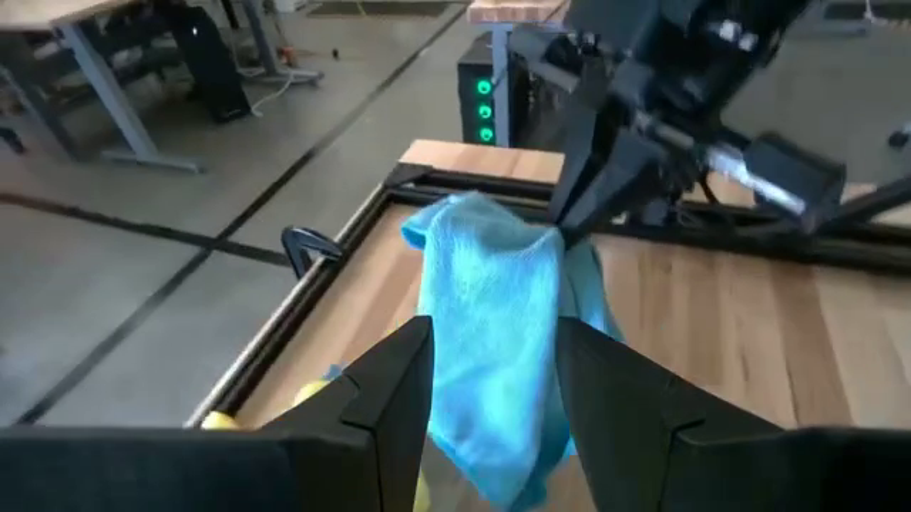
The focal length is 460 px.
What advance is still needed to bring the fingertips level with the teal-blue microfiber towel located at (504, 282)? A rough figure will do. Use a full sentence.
Projected onto the approach axis, the distance from the fingertips to the teal-blue microfiber towel located at (504, 282) comes to 5 inches.
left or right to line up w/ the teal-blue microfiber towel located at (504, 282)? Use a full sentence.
To bring the tool in line with the teal-blue microfiber towel located at (504, 282), nudge it right.
